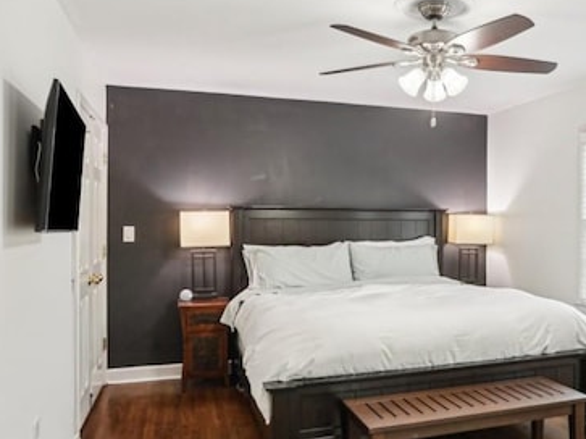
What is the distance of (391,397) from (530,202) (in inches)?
112

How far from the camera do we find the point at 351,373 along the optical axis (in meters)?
2.97

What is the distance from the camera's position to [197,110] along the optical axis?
5.12m

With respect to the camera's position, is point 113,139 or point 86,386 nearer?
point 86,386

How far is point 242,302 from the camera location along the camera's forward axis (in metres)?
4.31

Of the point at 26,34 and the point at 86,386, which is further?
the point at 86,386

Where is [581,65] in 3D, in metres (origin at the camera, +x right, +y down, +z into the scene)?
(2.10, -1.13, 3.80)

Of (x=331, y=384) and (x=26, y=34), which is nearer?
(x=26, y=34)

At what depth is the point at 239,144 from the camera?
5182 mm

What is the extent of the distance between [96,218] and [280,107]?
1874mm

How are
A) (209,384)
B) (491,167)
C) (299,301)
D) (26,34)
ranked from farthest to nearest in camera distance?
(491,167)
(209,384)
(299,301)
(26,34)

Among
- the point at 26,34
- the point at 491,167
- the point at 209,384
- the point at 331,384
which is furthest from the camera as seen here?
the point at 491,167

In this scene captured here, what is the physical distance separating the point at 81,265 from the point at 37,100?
1551 millimetres

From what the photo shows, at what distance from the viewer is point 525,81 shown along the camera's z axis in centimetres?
430

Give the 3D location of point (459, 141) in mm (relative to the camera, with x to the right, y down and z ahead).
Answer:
(1741, -821, 5657)

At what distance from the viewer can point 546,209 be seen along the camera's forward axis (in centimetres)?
473

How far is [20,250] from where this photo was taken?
234cm

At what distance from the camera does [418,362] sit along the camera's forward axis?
306 cm

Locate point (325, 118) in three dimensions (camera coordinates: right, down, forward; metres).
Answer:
(0.32, -0.96, 5.35)

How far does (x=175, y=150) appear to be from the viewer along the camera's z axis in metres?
5.08

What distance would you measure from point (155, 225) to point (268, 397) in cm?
254

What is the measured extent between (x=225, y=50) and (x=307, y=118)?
5.18ft

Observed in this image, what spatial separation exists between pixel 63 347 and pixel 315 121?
3048 millimetres
